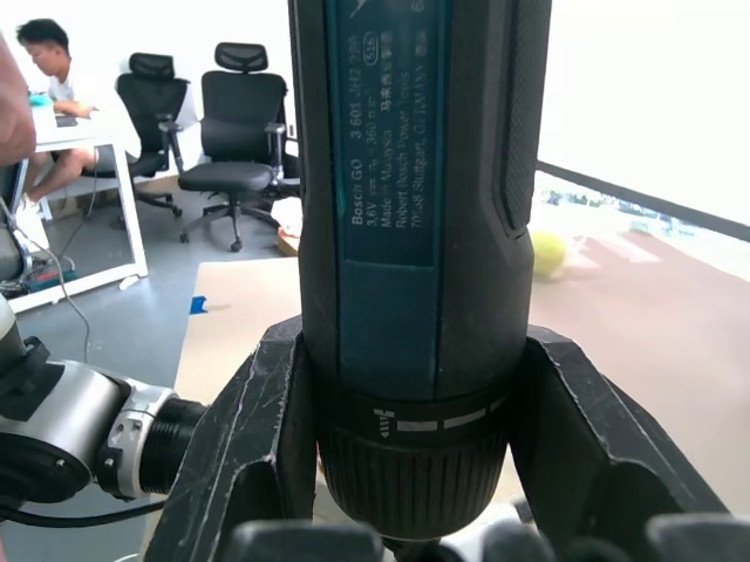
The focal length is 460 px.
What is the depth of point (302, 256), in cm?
7.3
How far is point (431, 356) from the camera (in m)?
0.067
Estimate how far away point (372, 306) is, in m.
0.067
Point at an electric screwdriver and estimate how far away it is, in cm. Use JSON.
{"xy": [417, 93], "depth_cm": 5.8}
